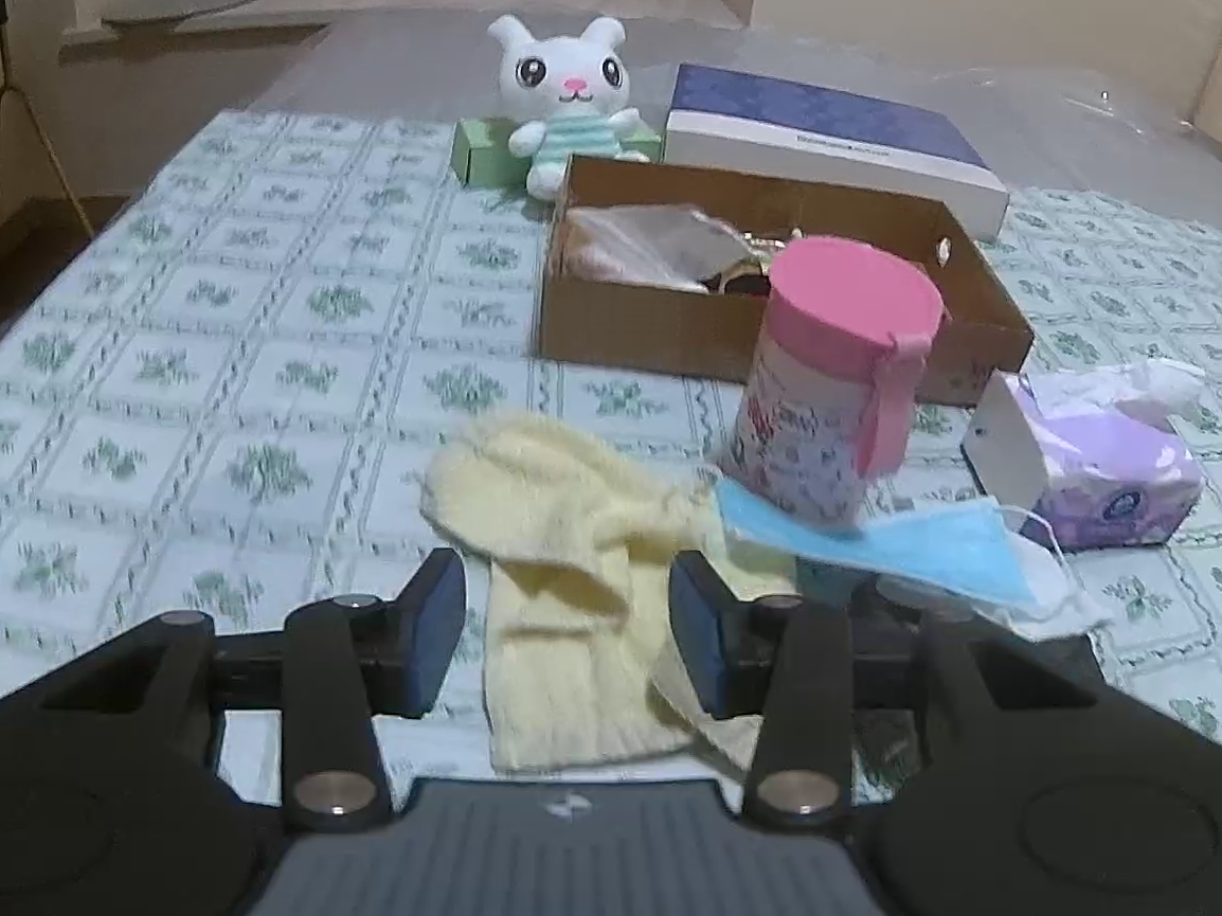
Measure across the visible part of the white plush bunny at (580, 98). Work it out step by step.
Actual size ≈ 11.2 cm
Edge pixels: (507, 112), (628, 90)
Size in pixels = √((628 − 507)² + (112 − 90)²) = 123 px
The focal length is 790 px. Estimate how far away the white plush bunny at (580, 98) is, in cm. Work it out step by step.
Distance from the camera = focal length × actual size / size in pixels = 790 × 11.2 / 123 = 71.9 cm
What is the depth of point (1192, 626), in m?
0.346
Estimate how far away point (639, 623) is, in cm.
34.4
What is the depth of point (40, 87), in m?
1.413
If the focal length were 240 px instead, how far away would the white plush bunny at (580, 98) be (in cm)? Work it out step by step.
Distance from the camera = focal length × actual size / size in pixels = 240 × 11.2 / 123 = 21.9 cm
